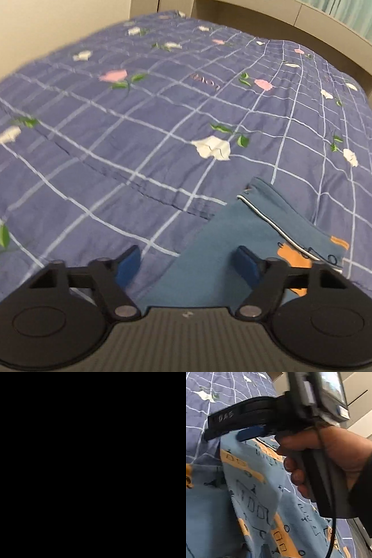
How far from the spot at (x=334, y=509) is the spot at (x=355, y=414)? Answer in cm. Answer: It's about 227 cm.
What's the camera depth reading for the spot at (x=239, y=409)? Answer in cm. Answer: The camera is 22 cm from the spot at (x=239, y=409).
How far does the camera sit from the spot at (x=227, y=497)? Answer in cm. Answer: About 21 cm.
Tell me if the spot at (x=334, y=509) is farther away than the spot at (x=309, y=528). Answer: no
